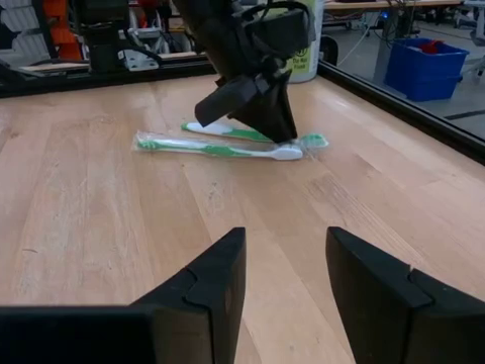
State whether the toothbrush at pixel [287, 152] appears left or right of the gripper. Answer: Right
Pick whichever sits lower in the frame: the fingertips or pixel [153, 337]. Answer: Pixel [153, 337]
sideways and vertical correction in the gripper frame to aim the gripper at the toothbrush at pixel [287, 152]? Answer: 1.0 in to the right, 1.5 in down
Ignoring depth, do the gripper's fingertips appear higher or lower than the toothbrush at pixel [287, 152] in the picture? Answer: Lower
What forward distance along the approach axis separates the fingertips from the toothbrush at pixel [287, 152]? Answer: 9.8 in
